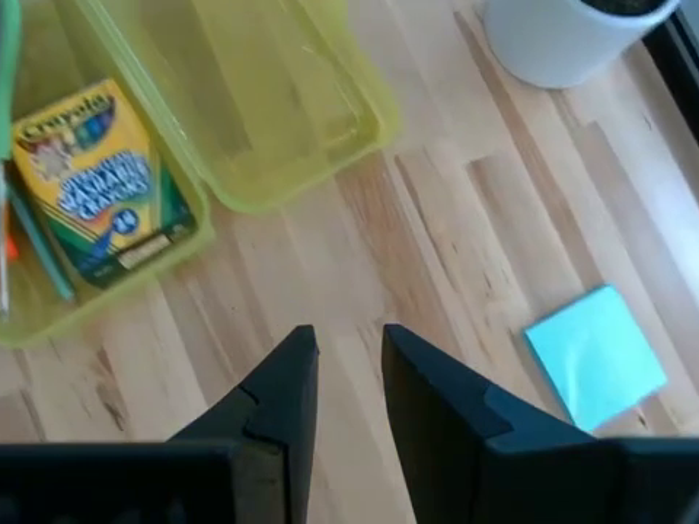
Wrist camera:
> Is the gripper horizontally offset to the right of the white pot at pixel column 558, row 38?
no
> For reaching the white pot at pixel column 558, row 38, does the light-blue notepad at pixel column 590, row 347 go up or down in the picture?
up
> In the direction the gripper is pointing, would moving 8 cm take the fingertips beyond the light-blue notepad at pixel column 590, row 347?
no
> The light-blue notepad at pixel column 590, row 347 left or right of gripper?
right
